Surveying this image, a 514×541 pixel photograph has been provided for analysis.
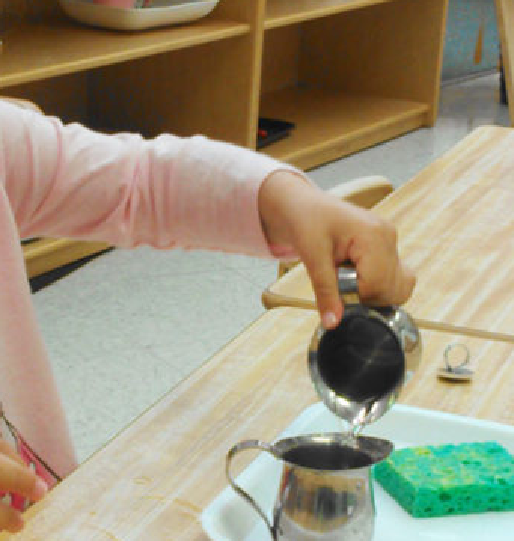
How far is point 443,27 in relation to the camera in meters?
4.50

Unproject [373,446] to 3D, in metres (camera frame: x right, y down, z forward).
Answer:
(0.07, 0.10, 0.87)

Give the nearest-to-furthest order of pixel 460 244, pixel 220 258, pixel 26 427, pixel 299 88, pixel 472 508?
pixel 472 508, pixel 26 427, pixel 460 244, pixel 220 258, pixel 299 88

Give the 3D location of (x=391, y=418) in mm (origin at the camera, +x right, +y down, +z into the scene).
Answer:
(97, 106, 1064)

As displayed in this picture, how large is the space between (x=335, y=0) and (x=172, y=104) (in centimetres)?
63

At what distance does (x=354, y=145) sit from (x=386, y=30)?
0.64m

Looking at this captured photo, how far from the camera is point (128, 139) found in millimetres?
1206

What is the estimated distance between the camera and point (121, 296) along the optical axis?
298cm

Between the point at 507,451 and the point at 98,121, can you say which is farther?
the point at 98,121

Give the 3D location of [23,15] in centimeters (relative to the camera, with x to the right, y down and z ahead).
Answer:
(-56, -62, 342)

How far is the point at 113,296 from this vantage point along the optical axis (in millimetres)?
2981

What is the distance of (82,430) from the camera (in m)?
2.35

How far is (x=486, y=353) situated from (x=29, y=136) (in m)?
0.42

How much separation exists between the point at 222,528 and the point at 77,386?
166cm

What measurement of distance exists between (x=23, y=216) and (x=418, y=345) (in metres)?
0.40

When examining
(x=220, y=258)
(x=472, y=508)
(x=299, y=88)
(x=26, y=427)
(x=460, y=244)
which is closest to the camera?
(x=472, y=508)

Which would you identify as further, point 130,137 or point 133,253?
point 133,253

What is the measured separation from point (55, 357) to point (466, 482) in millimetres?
1775

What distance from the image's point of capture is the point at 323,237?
1.03 meters

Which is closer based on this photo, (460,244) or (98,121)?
(460,244)

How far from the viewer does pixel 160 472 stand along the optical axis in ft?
3.15

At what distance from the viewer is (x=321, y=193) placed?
1.09 metres

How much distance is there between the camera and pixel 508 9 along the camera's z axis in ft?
13.2
